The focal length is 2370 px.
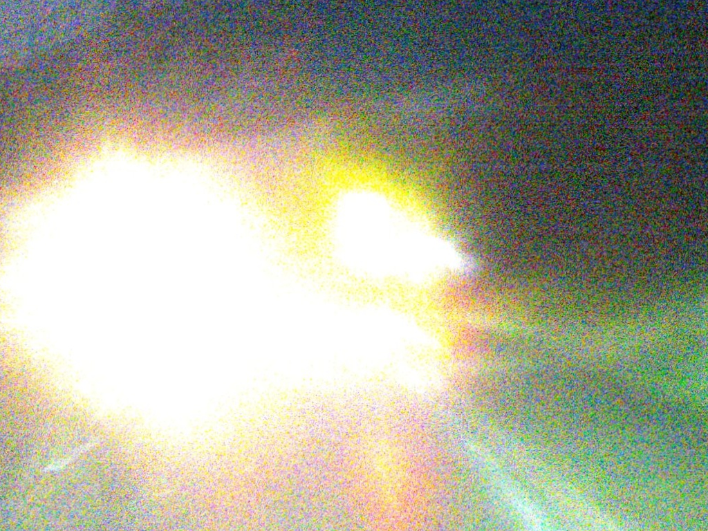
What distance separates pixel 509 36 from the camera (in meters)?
46.3

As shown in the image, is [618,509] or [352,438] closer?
[618,509]

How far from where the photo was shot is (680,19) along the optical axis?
1731 inches

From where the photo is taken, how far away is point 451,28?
45796mm

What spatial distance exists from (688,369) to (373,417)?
24.4ft

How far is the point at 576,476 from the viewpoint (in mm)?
17226

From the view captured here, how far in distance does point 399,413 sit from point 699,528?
12.5 meters

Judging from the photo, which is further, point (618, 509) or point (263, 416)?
point (263, 416)

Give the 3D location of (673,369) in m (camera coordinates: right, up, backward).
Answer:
(4.28, -1.38, -31.79)

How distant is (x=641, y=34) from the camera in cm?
4712

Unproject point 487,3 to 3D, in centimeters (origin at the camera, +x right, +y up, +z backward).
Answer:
(237, 465, -4245)

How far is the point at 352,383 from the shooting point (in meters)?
25.5

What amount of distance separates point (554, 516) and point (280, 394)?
1071 cm

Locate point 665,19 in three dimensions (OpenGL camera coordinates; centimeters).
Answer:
(576, 454, -4402)

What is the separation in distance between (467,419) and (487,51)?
83.7 feet

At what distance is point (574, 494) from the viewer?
16.5 meters

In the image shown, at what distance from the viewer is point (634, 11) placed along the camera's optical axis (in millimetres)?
43967

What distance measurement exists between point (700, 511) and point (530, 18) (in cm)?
2899

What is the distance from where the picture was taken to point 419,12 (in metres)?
45.7

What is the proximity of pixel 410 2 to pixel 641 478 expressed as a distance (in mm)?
25521
